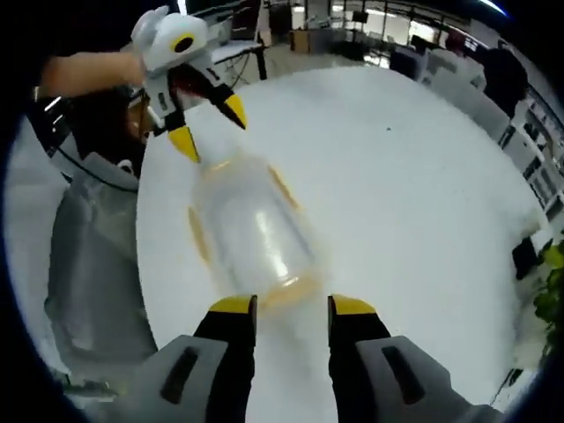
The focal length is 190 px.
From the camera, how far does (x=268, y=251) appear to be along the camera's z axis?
0.784ft

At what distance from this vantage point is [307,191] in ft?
0.928

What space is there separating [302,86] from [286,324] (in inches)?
24.93

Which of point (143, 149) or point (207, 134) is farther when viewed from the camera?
point (143, 149)

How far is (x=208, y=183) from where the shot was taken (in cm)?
31.3

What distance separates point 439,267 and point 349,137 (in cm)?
29.3

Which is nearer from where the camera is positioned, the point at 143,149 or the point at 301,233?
the point at 301,233

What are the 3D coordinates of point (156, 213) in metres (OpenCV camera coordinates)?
(-0.256, -0.002, 0.293)

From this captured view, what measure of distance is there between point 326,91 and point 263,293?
1.859 ft

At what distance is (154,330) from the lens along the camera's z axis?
0.184m

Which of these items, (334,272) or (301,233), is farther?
(301,233)

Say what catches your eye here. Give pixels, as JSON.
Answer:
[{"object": "grey chair", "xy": [92, 263]}]

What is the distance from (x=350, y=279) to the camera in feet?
0.690

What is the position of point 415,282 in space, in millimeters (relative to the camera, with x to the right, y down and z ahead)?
(166, 90, 194)

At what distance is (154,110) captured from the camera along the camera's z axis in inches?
5.70

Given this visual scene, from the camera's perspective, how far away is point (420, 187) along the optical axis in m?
0.270

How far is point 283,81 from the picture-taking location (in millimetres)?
553

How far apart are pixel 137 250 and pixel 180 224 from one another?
4.46 inches
